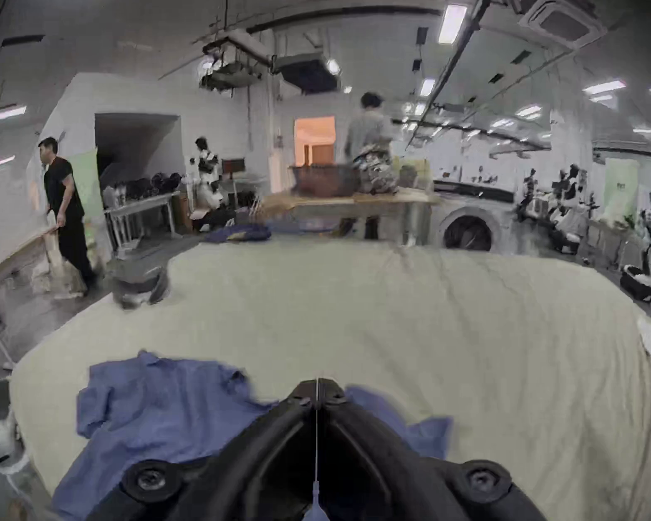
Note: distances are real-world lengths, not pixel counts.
From the point at (318, 183) to the point at (470, 337) it is 88.4 cm.
The distance between the lens and the point at (318, 183) is 105.5 cm.
Relative to the camera, the point at (142, 138) sits at a depth of 395.3 cm.
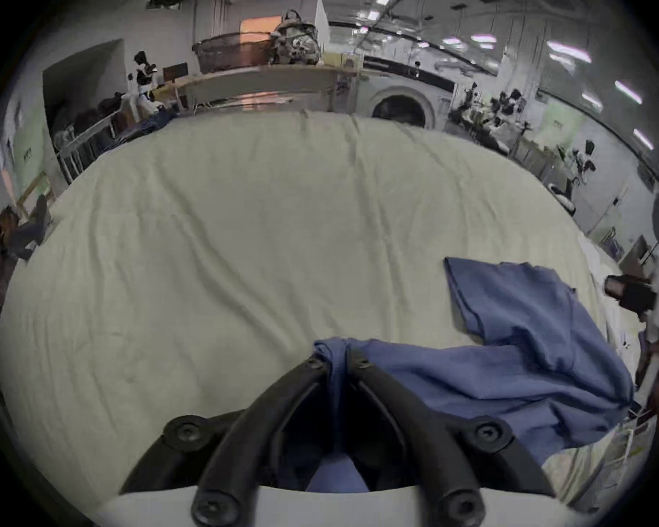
From the point at (199, 359) to the point at (371, 175) it is 32.5 cm.
The distance between the lens and the point at (204, 214) is 21.4 cm.
Relative to the camera, the point at (473, 197) sits at a depth of 31.3 cm.
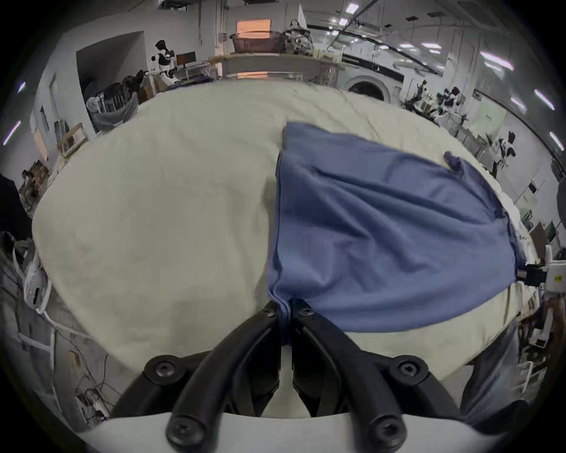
From the point at (371, 91) to the point at (294, 87) it is 107.3 cm.
The distance between the lens and the point at (371, 91) is 100.9 cm.
Relative to the camera, the point at (294, 87) sits at a depth of 51.7 cm.
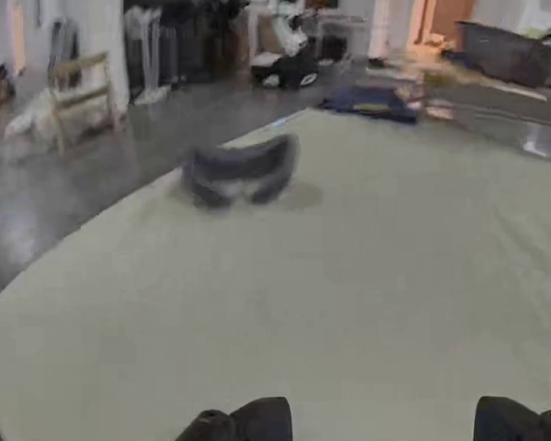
From the point at (298, 2) to the point at (270, 191) it is 357.7 cm.
The distance between the lens and the point at (122, 138) is 276.0 cm.
Relative to the camera, the point at (298, 2) sits at a depth of 318.7 cm.
